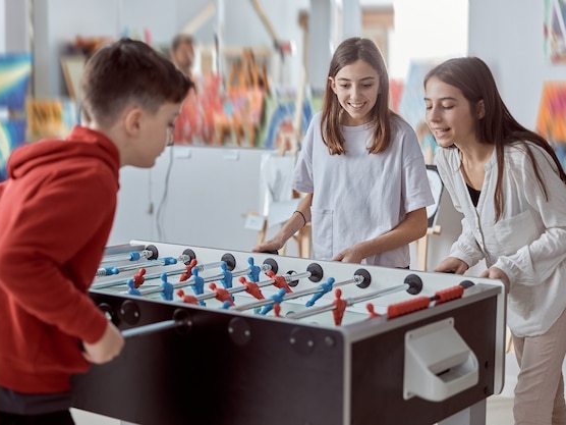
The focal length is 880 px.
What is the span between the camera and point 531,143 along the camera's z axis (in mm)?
2360

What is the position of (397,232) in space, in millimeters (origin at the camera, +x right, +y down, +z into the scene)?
(335, 60, 2573)

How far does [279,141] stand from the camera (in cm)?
513

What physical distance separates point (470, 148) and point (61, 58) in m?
4.42

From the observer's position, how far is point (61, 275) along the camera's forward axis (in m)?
1.36

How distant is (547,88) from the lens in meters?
3.81

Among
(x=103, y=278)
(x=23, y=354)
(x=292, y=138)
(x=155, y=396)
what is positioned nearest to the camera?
(x=23, y=354)

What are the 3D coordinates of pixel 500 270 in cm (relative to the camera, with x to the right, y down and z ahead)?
(56, 15, 227)

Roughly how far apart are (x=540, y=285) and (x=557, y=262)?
0.08 m

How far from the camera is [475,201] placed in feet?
8.13

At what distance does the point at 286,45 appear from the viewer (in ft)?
17.3

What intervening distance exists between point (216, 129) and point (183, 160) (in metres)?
0.34

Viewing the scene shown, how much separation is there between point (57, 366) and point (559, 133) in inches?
112

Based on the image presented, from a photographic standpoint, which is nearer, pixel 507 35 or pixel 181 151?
pixel 507 35

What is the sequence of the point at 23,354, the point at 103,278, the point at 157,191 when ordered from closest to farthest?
1. the point at 23,354
2. the point at 103,278
3. the point at 157,191

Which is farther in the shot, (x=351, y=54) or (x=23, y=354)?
(x=351, y=54)

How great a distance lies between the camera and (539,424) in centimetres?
234

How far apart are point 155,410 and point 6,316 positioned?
0.42 m

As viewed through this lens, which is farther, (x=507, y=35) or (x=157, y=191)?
(x=157, y=191)

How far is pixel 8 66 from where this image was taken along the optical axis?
6.13 metres

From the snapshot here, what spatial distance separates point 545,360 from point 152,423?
1.13 metres

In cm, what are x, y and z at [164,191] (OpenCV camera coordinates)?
(-79, -14, 584)

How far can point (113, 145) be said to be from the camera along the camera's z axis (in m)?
1.51
